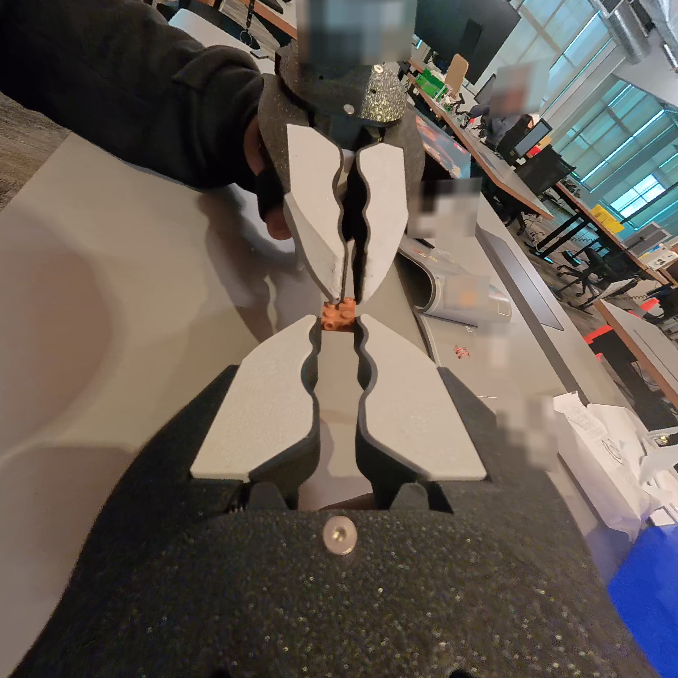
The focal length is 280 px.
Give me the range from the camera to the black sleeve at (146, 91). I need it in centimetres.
21 centimetres.
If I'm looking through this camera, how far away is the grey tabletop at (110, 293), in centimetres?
17 centimetres.
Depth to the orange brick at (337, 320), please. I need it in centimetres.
13 centimetres.
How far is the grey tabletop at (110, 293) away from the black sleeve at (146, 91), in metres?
0.16 metres.
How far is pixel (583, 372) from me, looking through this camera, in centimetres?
45 centimetres.
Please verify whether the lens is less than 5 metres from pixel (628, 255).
Yep.
